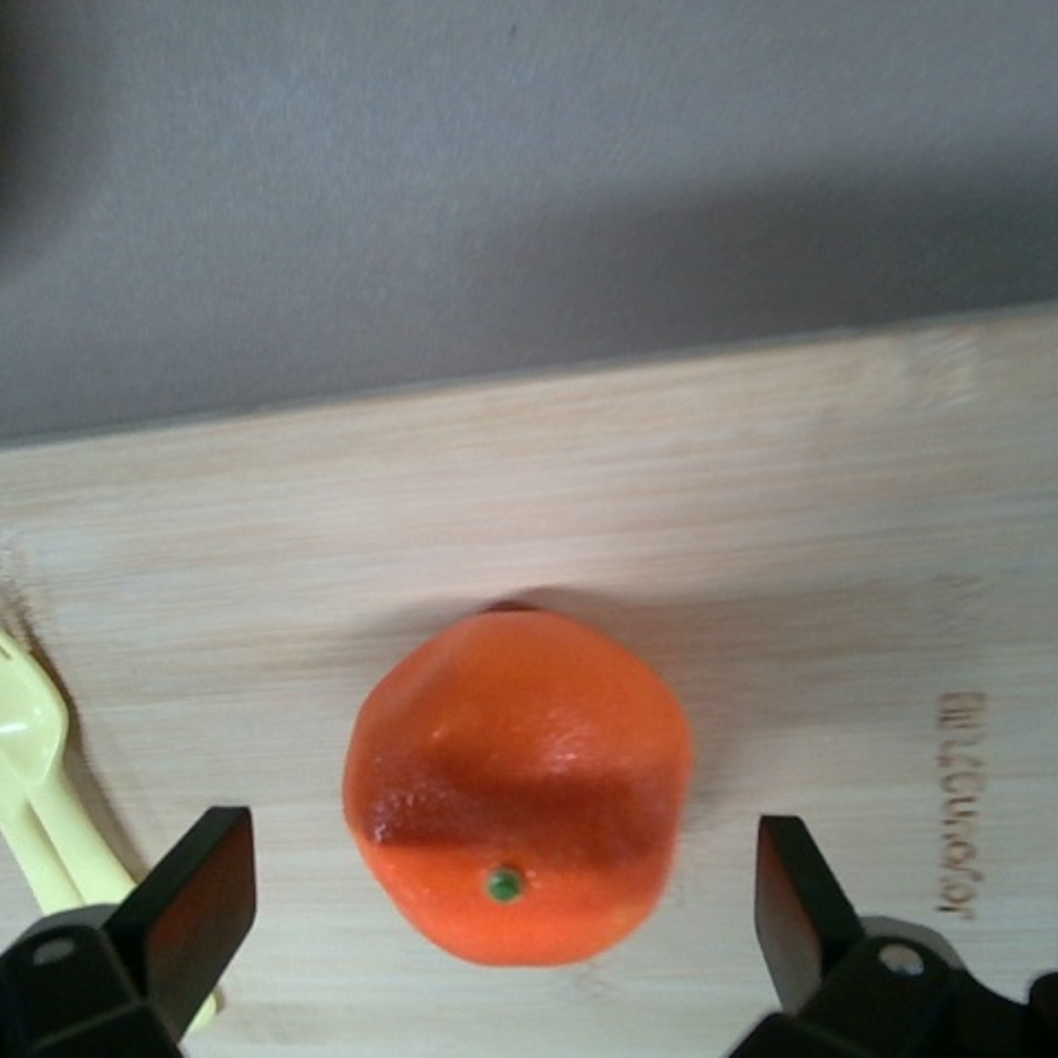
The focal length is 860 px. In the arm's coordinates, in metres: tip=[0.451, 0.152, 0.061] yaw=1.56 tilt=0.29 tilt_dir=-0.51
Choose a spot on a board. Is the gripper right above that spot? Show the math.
Board: at (834, 530)
Going straight down, the gripper lands at: (506, 861)
Gap right in the image ≈ 0.064 m
Gap up in the image ≈ 0.050 m
Image right, in the arm's axes = (cos(yaw), sin(yaw)) = (cos(1.56), sin(1.56)) = (0.011, 1.000)
Image up, in the arm's axes = (-sin(yaw), cos(yaw)) = (-1.000, 0.011)
Move = gap right × image right + gap up × image up = 0.064 × (0.011, 1.000) + 0.050 × (-1.000, 0.011) = (-0.049, 0.065) m
Target = tip + move = (0.451, 0.152) + (-0.049, 0.065) = (0.402, 0.217) m
Length of the move = √((-0.049)² + 0.065²) = 0.081 m
Lined up (within 0.02 m)? 0.081 ≥ 0.02, so no
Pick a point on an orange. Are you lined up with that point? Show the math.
Orange: at (516, 781)
Going straight down, the gripper lands at: (506, 861)
Gap right in the image ≈ 0.002 m
Gap up in the image ≈ 0.016 m
Image right, in the arm's axes = (cos(yaw), sin(yaw)) = (cos(1.56), sin(1.56)) = (0.011, 1.000)
Image up, in the arm's axes = (-sin(yaw), cos(yaw)) = (-1.000, 0.011)
Move = gap right × image right + gap up × image up = 0.002 × (0.011, 1.000) + 0.016 × (-1.000, 0.011) = (-0.016, 0.002) m
Target = tip + move = (0.451, 0.152) + (-0.016, 0.002) = (0.435, 0.154) m
Length of the move = √((-0.016)² + 0.002²) = 0.016 m
Lined up (within 0.02 m)? 0.016 < 0.02, so yes
